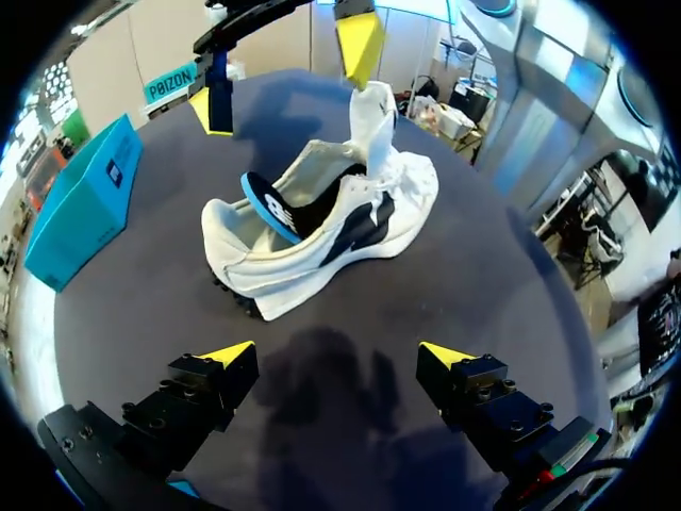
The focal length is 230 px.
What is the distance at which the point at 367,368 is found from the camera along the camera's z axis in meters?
0.198

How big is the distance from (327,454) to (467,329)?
0.199 metres

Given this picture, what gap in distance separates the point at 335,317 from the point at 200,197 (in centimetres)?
27.7

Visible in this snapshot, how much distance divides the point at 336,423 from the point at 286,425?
0.048m

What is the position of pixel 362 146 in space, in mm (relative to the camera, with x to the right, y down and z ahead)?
(22, -105, 187)

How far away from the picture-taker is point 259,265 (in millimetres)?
155

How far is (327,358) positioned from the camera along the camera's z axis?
203mm

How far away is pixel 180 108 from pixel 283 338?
89.4 cm

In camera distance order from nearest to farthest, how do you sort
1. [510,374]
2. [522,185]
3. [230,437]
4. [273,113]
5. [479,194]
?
[230,437] → [510,374] → [479,194] → [273,113] → [522,185]

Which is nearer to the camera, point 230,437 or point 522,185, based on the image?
point 230,437

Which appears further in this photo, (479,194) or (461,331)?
(479,194)

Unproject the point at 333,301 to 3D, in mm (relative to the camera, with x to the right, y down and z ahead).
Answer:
(-5, 42, 230)

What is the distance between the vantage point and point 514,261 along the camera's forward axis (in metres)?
0.264

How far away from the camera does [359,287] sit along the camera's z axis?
0.239 meters

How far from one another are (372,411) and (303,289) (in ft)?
0.452

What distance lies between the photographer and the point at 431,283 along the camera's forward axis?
9.59 inches

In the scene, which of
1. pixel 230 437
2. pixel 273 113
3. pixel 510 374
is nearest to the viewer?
pixel 230 437

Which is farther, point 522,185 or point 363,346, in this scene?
point 522,185

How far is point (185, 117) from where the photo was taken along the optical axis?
469 mm

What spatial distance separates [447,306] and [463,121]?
2.297 meters

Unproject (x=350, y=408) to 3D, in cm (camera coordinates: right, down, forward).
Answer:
(1.1, 13.9, 17.9)

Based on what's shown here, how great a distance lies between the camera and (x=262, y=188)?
0.473ft

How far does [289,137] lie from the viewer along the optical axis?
375 mm
